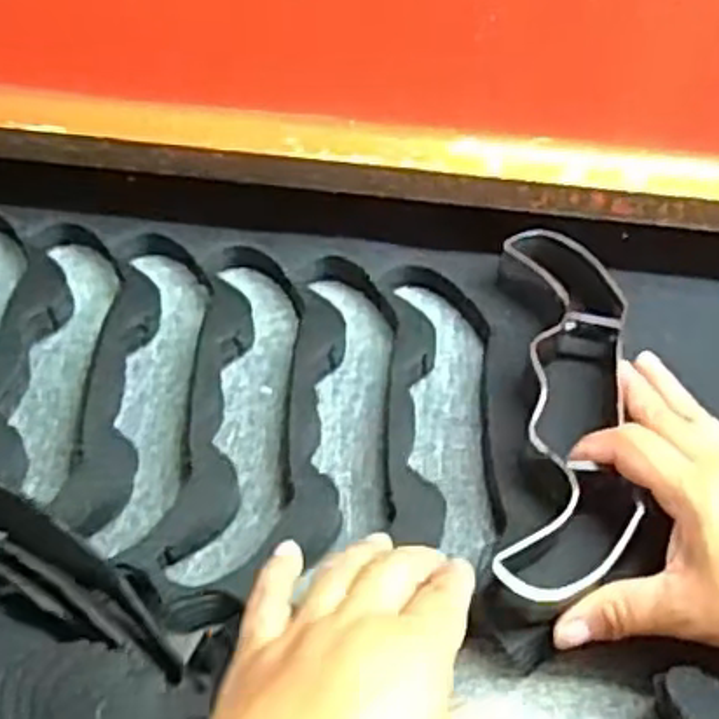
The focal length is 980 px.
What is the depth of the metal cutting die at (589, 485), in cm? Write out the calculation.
Edges: (568, 236), (559, 607)
Physical size ≈ 18.2 cm
Apparent size = √((568 − 559)² + (607 − 236)²) = 371 px
Distance from the camera = focal length × physical size / apparent size = 980 × 18.2 / 371 = 48.1 cm
